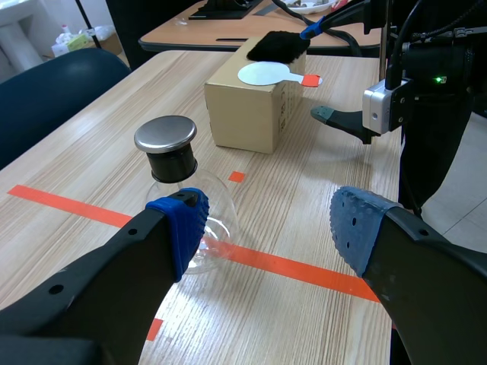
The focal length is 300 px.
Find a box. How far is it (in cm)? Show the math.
Pixel: (251, 115)
Opposite edges: (217, 71), (281, 134)
Span in the image = √((281 − 217)² + (134 − 71)²) = 90 px
Actual span ≈ 13.0 cm
Distance from the camera = focal length × actual span ÷ span in the image = 300 × 13.0 ÷ 90 = 43.3 cm
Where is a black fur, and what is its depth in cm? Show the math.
Pixel: (283, 47)
Opposite edges: (256, 45), (306, 49)
Span in the image = √((306 − 256)² + (49 − 45)²) = 50 px
Actual span ≈ 7.5 cm
Distance from the camera = focal length × actual span ÷ span in the image = 300 × 7.5 ÷ 50 = 45.0 cm
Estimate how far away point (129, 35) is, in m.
1.195
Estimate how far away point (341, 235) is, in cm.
13.3
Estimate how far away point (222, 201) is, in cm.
29.7
